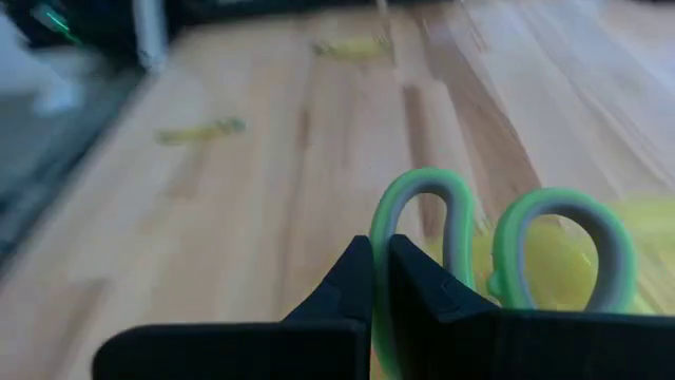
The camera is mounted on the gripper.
the surface at (x=111, y=40) depth (from camera): 54.5cm
measured depth of the surface at (x=95, y=162): 33.3cm
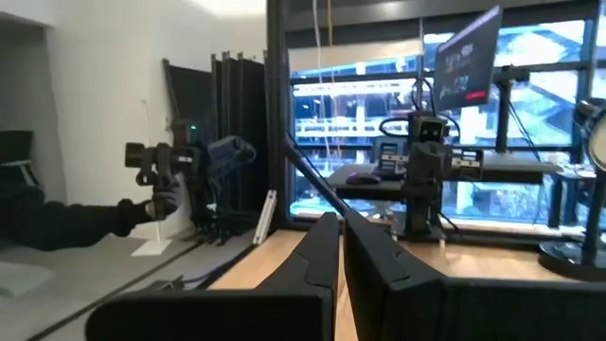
the surface at (x=29, y=98) depth (from camera): 305.5cm
measured depth of the surface at (x=34, y=169): 315.4cm
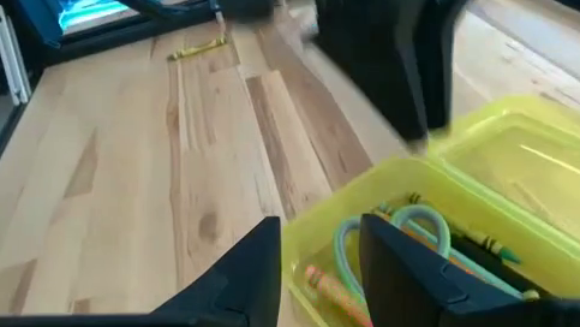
the surface at (x=271, y=114) depth (from camera): 42.7cm
measured depth of the surface at (x=288, y=284): 27.2cm
